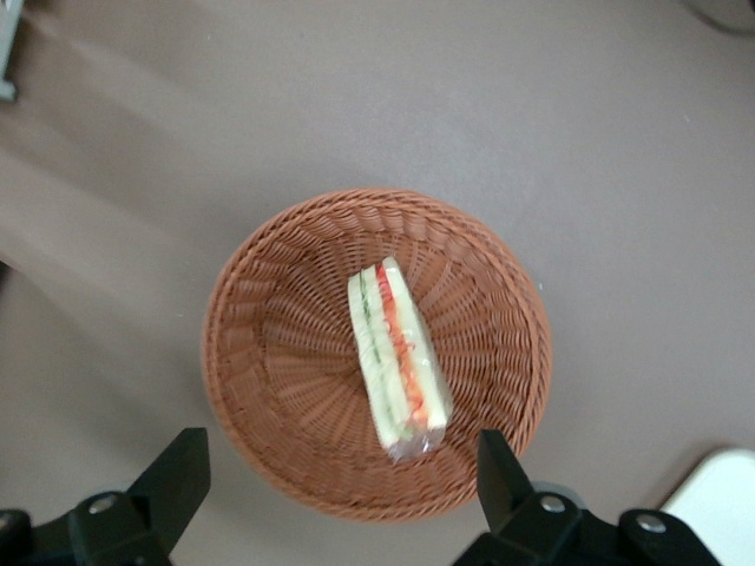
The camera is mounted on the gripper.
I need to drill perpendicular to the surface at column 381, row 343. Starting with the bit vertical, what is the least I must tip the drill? 45 degrees.
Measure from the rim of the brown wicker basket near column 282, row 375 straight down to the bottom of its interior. 0.045 m.
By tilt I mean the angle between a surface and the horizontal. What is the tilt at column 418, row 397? 38 degrees.
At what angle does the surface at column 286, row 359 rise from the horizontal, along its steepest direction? 1 degree.
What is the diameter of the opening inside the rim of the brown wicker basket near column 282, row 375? 0.273 m.
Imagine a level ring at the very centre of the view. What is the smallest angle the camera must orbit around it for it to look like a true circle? 10 degrees.
